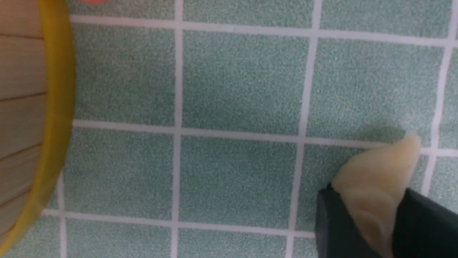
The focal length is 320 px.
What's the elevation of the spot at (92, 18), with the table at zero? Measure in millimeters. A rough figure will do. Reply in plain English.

Relative to the table, the height of the spot at (92, 18) is 0 mm.

